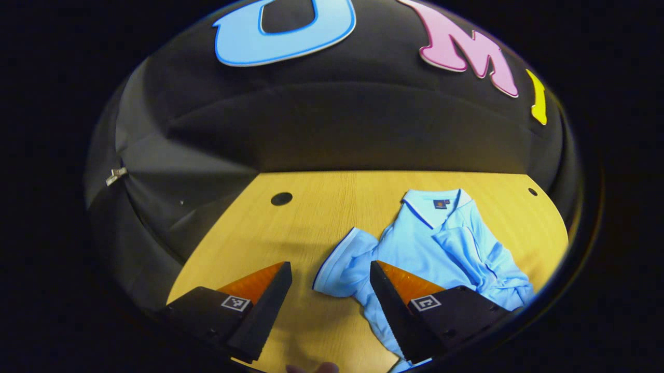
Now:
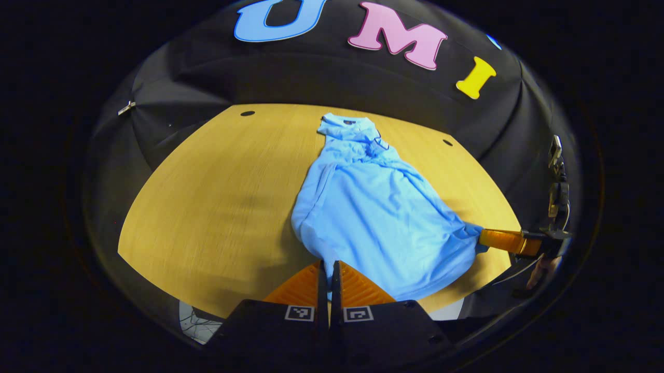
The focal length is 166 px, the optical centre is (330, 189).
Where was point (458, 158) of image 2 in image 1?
[544, 216]
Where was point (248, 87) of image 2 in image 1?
[274, 147]
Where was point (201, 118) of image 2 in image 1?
[217, 193]
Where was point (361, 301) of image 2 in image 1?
on the gripper
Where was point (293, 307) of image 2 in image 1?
on the gripper
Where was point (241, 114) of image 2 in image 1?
[272, 195]
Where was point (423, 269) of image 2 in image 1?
out of view
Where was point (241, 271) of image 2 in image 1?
out of view
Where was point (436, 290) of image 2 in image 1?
out of view
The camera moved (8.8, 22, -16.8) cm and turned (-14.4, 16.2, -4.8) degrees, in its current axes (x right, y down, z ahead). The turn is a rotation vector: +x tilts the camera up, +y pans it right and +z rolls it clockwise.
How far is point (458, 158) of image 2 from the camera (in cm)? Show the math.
Match in image 1: (544, 216)
Lens distortion: too large to triangulate
Depth ≈ 48.6 cm
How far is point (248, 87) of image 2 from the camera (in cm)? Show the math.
Match in image 1: (274, 147)
Lens distortion: too large to triangulate
Depth ≈ 46.7 cm
